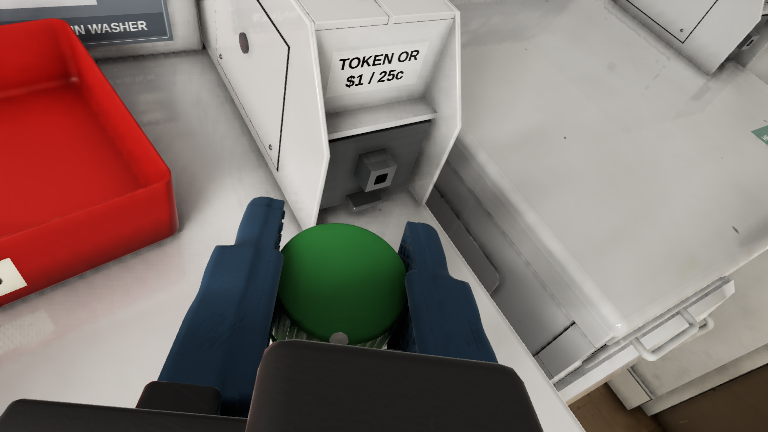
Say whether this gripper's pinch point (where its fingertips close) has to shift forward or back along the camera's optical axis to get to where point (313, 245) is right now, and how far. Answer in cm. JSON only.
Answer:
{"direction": "back", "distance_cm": 2.3}

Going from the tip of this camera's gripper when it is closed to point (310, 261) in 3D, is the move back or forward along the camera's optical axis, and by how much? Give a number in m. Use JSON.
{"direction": "back", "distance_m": 0.026}

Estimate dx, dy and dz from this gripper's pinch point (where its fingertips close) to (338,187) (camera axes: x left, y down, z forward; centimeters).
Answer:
(2.7, -3.6, 27.8)

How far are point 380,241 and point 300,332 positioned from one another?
0.118ft

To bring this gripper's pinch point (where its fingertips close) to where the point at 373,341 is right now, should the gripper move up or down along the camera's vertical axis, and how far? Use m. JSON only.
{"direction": "down", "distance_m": 0.022}

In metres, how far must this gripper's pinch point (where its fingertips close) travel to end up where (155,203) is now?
0.250

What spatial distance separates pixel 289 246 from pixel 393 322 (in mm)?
35

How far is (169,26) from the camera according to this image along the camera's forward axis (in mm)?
520

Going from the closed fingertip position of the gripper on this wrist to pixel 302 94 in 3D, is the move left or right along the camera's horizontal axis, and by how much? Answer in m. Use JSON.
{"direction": "left", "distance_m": 0.045}

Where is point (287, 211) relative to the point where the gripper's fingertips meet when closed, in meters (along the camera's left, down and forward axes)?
(0.074, -0.014, 0.285)

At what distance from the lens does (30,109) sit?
440 mm

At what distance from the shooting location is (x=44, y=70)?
0.451 meters

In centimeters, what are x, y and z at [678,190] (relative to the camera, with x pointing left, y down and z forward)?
(-37.2, -3.2, 60.7)

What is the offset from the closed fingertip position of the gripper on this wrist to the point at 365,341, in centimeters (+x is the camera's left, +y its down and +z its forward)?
(-1.0, 2.2, -3.6)

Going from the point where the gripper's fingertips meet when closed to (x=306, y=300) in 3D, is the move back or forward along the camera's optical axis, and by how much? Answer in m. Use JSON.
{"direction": "back", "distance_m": 0.034}

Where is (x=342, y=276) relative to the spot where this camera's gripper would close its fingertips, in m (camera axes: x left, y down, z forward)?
(-0.003, 0.006, -0.027)

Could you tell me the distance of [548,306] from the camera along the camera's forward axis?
531 mm

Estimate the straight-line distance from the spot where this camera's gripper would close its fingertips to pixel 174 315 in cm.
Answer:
25.5

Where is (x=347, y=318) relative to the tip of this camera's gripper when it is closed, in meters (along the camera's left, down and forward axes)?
(-0.005, 0.016, -0.034)

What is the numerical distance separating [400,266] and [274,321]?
0.125 feet
